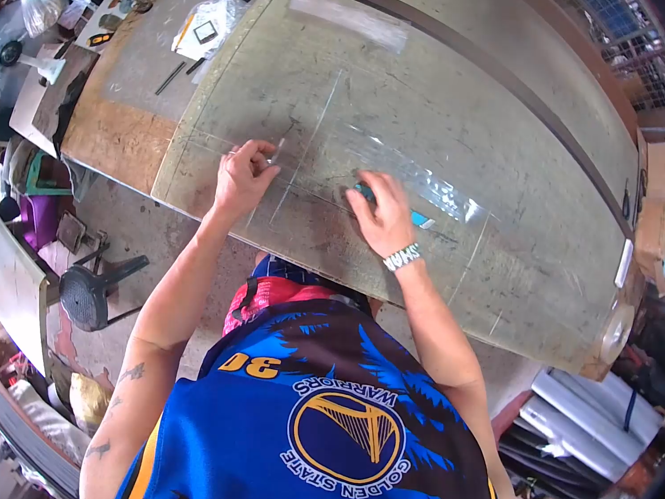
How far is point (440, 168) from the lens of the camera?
1.593 feet

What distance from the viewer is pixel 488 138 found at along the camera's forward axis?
19.04 inches

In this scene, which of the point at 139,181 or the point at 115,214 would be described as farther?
the point at 115,214

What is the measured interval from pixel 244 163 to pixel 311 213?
0.486 ft

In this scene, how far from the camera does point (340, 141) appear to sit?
1.506 ft

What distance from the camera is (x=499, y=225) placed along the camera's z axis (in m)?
0.518

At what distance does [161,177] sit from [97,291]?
888 mm

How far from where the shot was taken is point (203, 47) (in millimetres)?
406

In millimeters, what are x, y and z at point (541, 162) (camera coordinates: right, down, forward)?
(524, -207, 506)

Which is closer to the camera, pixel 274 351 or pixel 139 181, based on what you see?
pixel 274 351

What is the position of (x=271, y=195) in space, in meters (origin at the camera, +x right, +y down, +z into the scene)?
(-0.105, -0.094, 0.464)

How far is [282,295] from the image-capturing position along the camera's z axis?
535 millimetres

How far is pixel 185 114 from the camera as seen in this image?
1.369ft

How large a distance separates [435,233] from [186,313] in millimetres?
454

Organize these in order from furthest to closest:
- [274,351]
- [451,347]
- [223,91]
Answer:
[223,91], [451,347], [274,351]

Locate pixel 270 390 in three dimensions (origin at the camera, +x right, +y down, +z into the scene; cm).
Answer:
(-5.4, 13.0, 22.2)

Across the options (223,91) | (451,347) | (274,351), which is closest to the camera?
(274,351)

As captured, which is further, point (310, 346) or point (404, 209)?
point (404, 209)

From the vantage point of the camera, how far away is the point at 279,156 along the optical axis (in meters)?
0.454

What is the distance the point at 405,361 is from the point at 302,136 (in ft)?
1.275

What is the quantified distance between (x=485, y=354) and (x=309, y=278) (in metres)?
1.545

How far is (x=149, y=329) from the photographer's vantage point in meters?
0.285

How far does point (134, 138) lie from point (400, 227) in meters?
0.548
